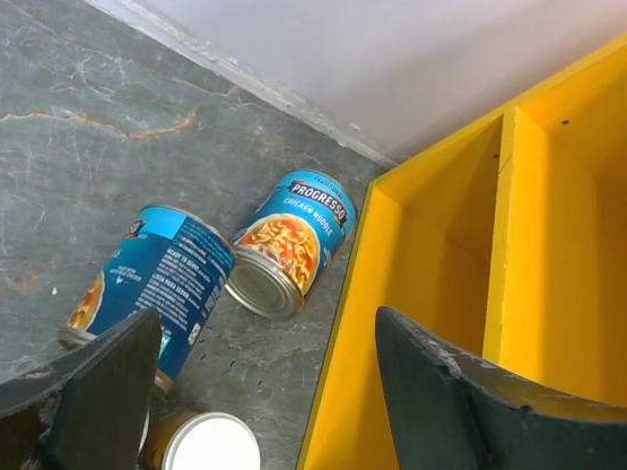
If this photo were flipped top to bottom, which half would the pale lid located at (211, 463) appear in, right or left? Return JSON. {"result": "left"}
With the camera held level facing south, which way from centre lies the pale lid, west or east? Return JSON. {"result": "east"}
